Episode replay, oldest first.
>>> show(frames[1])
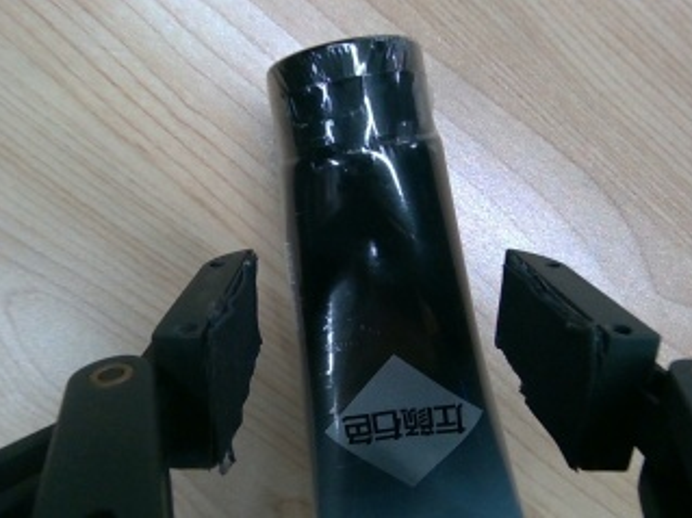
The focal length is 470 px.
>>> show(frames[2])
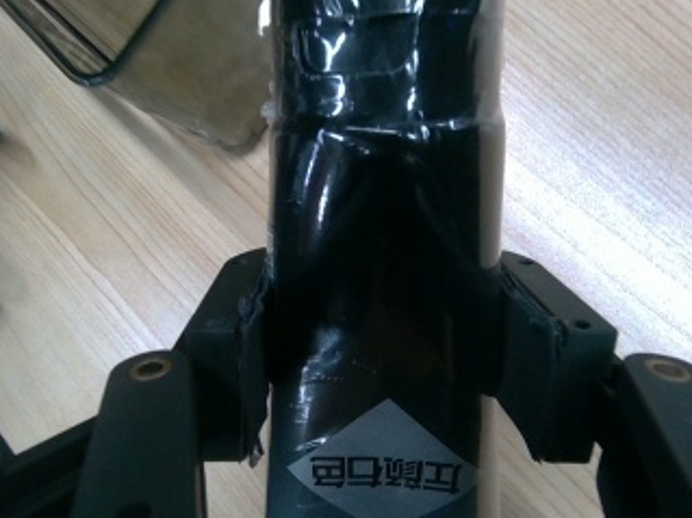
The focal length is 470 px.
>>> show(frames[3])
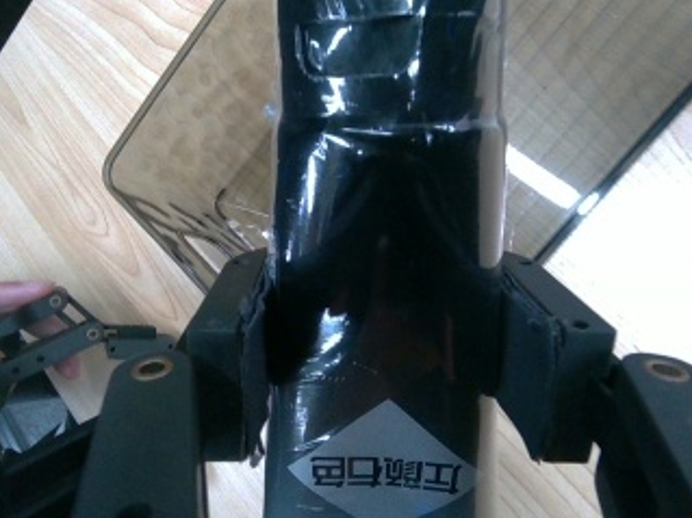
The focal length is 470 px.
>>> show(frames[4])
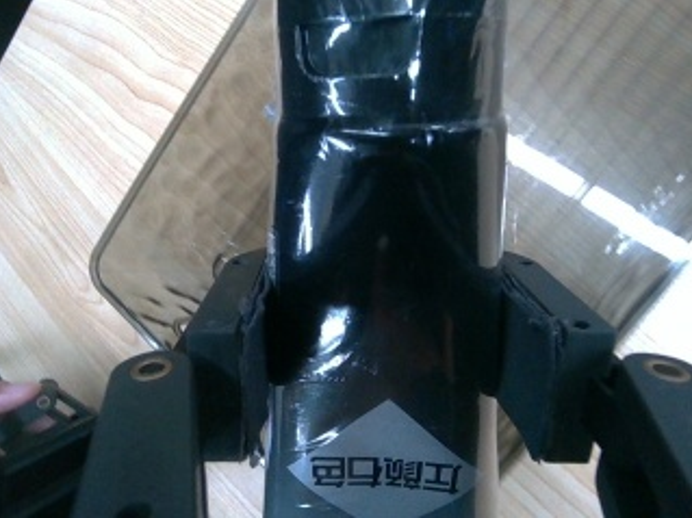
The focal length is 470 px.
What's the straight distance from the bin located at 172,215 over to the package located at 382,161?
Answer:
14.8 centimeters
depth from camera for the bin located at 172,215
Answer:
19.9 centimeters
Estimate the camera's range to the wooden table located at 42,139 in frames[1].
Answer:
13.5 centimeters
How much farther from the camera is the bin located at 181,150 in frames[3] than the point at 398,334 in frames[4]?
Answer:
14.1 centimeters
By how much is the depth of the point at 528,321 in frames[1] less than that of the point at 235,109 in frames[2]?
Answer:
7.0 centimeters
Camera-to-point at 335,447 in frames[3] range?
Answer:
8.0 centimeters
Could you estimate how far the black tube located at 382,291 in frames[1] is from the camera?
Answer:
10.6 centimeters
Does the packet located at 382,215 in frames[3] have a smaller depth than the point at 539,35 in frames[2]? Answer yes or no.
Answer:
Yes
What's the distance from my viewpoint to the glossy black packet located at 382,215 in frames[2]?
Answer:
7.4 centimeters
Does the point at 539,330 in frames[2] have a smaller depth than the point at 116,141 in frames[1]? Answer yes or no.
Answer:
Yes
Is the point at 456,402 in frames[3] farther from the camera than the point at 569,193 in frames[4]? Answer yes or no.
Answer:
No
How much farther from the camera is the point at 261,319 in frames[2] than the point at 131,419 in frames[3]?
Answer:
2.1 centimeters
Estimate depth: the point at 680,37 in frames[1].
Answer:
14.0 centimeters
